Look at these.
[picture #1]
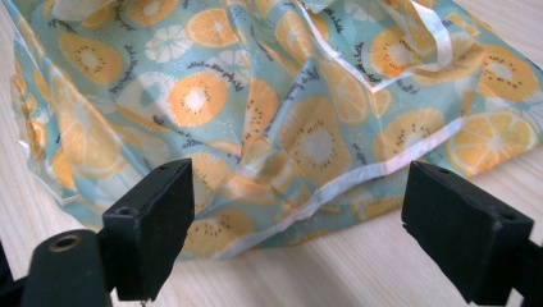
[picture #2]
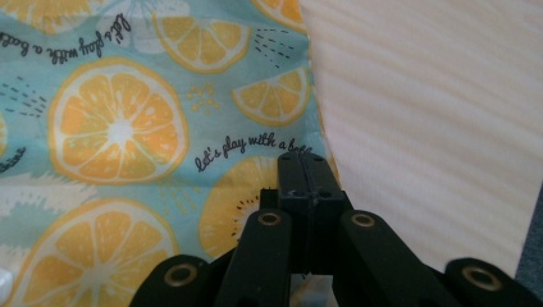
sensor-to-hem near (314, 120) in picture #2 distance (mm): 131
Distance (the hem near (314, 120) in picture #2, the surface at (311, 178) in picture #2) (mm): 51
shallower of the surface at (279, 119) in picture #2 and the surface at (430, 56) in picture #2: surface at (279, 119) in picture #2
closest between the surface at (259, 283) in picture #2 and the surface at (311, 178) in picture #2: surface at (259, 283) in picture #2
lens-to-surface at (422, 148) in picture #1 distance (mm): 157
